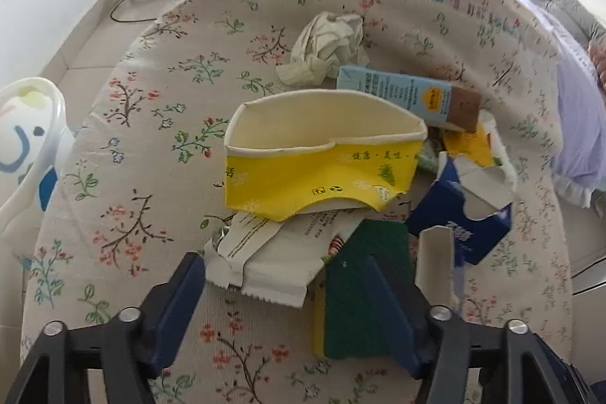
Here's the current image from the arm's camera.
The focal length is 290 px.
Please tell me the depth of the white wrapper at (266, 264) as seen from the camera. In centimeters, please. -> About 14.8 cm.
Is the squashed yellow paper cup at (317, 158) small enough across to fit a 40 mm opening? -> no
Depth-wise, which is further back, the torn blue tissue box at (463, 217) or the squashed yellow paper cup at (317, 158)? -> That would be the torn blue tissue box.
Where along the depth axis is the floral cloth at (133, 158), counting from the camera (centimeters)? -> Close to 19.0 cm.
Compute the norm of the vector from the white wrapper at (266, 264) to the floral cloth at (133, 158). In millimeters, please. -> Just about 127 mm.
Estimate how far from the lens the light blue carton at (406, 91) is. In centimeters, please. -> 20.0 cm, roughly.
